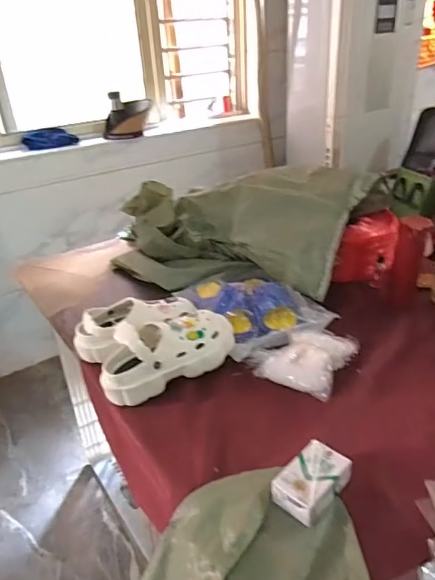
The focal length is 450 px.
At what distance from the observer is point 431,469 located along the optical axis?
0.635m

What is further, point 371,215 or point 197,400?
point 371,215

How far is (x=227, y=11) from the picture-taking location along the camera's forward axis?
1.895 metres

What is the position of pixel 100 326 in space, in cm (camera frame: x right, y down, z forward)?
(-23.2, 7.4, 89.9)

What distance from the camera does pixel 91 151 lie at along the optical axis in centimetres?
169.1

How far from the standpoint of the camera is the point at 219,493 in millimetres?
646

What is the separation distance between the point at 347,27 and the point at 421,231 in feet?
3.442

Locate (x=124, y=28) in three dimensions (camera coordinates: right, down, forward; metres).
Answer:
(-0.342, -0.960, 1.689)

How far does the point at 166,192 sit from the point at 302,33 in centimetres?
132.5

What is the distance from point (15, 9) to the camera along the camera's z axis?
4.968ft

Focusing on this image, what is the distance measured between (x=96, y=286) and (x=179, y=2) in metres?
1.361

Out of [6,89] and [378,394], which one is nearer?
[378,394]

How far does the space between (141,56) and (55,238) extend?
77.5cm

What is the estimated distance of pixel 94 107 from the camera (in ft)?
5.698

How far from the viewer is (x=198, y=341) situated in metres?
0.847

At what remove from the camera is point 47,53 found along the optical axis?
161.6 cm

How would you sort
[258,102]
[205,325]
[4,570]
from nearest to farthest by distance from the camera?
[205,325], [4,570], [258,102]

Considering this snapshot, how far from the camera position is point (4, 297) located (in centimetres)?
179.6

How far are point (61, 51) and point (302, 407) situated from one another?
153.1 centimetres

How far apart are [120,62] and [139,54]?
79 mm

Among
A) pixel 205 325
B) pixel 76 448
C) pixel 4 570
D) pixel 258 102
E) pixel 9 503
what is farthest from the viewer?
pixel 258 102

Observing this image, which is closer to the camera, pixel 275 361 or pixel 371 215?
pixel 275 361

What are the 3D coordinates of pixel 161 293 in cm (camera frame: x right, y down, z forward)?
(-14.7, 1.0, 118.4)
